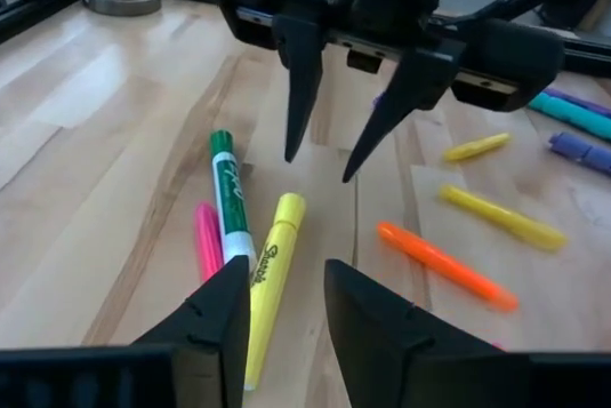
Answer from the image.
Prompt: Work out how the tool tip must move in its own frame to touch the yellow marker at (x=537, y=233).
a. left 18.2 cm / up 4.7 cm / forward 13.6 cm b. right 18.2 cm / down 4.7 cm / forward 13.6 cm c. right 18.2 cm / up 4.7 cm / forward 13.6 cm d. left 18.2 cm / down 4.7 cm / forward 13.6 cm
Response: b. right 18.2 cm / down 4.7 cm / forward 13.6 cm

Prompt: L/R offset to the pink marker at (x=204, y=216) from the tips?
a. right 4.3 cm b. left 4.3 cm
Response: b. left 4.3 cm

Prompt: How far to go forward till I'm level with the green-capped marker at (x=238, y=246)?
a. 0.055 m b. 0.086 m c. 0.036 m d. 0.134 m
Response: b. 0.086 m

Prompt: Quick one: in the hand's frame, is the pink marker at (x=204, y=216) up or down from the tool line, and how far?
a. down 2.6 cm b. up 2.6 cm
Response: a. down 2.6 cm

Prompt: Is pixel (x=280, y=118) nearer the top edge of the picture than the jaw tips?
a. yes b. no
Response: a. yes

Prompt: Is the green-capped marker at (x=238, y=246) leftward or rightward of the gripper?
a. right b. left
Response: b. left

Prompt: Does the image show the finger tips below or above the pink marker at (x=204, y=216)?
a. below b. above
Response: a. below

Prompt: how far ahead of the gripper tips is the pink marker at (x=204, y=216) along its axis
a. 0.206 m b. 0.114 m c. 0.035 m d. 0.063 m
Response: b. 0.114 m

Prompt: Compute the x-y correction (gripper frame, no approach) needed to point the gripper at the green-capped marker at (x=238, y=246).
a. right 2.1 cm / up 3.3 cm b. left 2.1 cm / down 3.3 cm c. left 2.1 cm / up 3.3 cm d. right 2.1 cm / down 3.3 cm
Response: b. left 2.1 cm / down 3.3 cm

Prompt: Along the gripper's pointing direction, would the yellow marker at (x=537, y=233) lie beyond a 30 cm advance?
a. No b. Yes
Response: a. No

